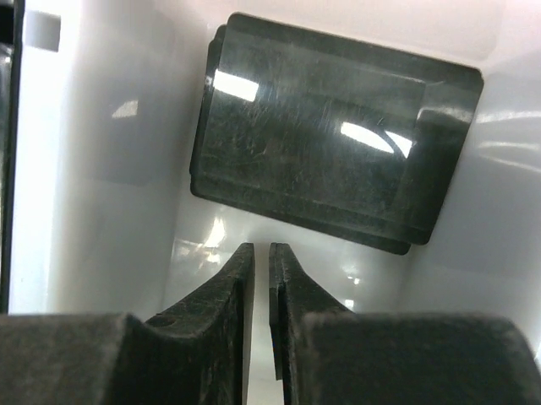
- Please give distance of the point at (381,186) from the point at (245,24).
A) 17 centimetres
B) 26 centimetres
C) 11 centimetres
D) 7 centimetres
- D
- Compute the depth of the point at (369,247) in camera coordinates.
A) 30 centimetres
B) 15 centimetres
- B
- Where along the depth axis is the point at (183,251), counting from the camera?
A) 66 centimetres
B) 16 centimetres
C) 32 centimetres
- B
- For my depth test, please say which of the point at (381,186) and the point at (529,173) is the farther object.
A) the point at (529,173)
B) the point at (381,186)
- B
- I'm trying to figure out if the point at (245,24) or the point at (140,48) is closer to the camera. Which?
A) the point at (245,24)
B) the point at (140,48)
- B
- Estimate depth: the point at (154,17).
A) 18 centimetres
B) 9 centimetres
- B
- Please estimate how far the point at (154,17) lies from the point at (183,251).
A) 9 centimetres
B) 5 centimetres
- A
